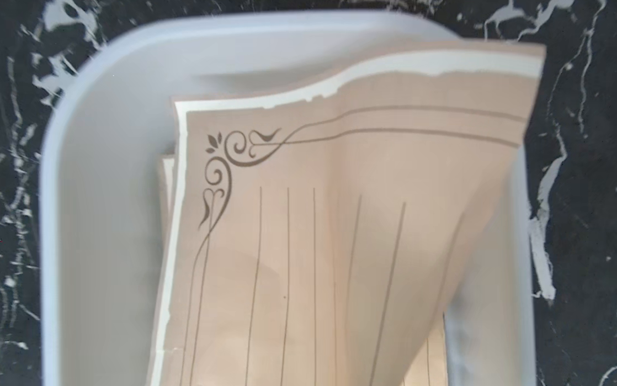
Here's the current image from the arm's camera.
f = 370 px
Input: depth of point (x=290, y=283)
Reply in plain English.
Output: It's about 130mm away.
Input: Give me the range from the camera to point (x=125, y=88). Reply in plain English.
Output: 144mm from the camera.
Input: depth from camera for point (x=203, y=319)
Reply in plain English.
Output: Point (x=203, y=319) sits about 134mm away.
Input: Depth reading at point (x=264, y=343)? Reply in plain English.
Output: Close to 129mm.
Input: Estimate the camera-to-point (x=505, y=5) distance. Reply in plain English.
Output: Approximately 189mm.
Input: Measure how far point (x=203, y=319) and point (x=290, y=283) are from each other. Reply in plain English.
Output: Best guess: 33mm.
